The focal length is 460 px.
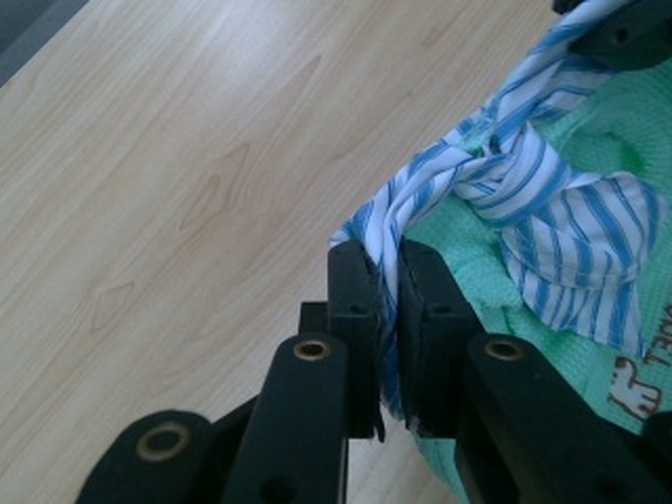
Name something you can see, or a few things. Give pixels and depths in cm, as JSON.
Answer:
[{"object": "loose tails", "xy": [578, 253], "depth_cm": 10.8}, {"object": "knot", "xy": [507, 166], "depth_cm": 9.5}]

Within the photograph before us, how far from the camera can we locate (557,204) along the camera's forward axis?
0.342ft

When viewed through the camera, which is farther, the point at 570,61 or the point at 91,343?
the point at 91,343

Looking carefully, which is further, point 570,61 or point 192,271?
point 192,271

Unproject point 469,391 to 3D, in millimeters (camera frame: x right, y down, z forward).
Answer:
(20, 21, 69)

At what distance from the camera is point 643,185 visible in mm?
103

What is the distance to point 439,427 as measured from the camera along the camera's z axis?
0.079m

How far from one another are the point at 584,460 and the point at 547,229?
0.066 metres

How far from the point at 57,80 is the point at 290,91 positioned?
16.3 cm

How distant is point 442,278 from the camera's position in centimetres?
8.4

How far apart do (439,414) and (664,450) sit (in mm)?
32

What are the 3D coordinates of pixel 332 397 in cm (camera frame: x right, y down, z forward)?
(0.0, 2.0, 6.1)

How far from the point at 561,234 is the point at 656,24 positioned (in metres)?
0.045

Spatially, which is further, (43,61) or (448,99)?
(43,61)

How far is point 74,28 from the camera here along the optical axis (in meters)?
0.313

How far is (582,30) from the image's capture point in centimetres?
9.4

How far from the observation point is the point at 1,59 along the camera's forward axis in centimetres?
106.7

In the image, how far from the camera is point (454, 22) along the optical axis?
0.870 feet
